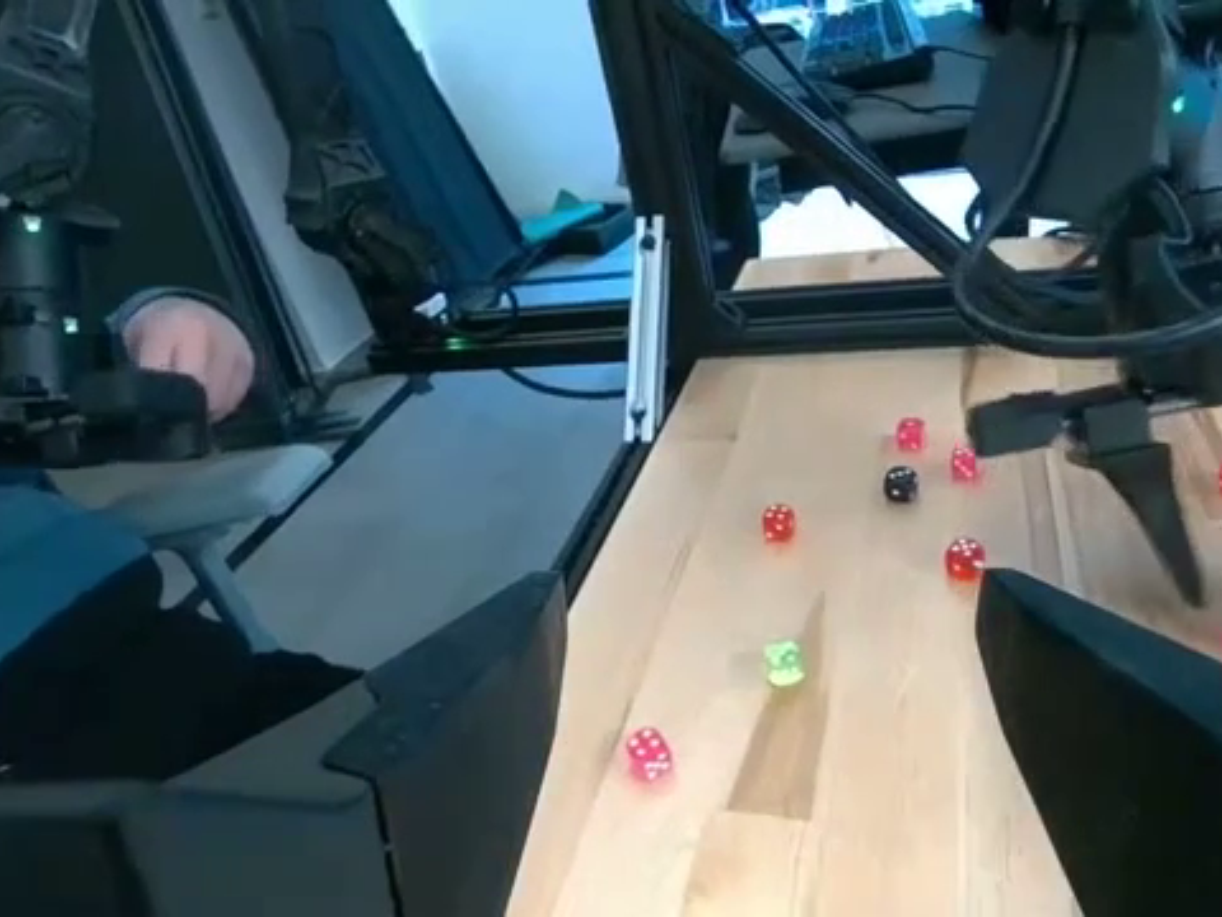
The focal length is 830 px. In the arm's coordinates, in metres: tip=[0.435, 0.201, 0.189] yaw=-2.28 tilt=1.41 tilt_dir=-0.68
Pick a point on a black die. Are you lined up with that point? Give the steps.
Black die: at (902, 475)
Where the gripper would land if lowered vertically: below the image
Error right in the image ~ 0.057 m
Error up in the image ~ 0.276 m
Image right, in the arm's axes = (cos(yaw), sin(yaw)) = (cos(-2.28), sin(-2.28)) = (-0.651, -0.759)
Image up, in the arm's axes = (-sin(yaw), cos(yaw)) = (0.759, -0.651)
Move = error right * image right + error up * image up = 0.057 * (-0.651, -0.759) + 0.276 * (0.759, -0.651) = (0.172, -0.223) m
Target = tip + move = (0.435, 0.201) + (0.172, -0.223) = (0.607, -0.022) m
Distance to move = sqrt(0.172**2 + (-0.223)**2) = 0.282 m
Lined up (within 0.02 m)? 0.282 >= 0.02, so no
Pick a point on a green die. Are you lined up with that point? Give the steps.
Green die: at (782, 653)
Where the gripper would land if lowered vertically: below the image
Error right in the image ~ -0.015 m
Error up in the image ~ 0.172 m
Image right, in the arm's axes = (cos(yaw), sin(yaw)) = (cos(-2.28), sin(-2.28)) = (-0.651, -0.759)
Image up, in the arm's axes = (-sin(yaw), cos(yaw)) = (0.759, -0.651)
Move = error right * image right + error up * image up = -0.015 * (-0.651, -0.759) + 0.172 * (0.759, -0.651) = (0.140, -0.101) m
Target = tip + move = (0.435, 0.201) + (0.140, -0.101) = (0.575, 0.100) m
Distance to move = sqrt(0.140**2 + (-0.101)**2) = 0.173 m
Lined up (within 0.02 m)? 0.173 >= 0.02, so no
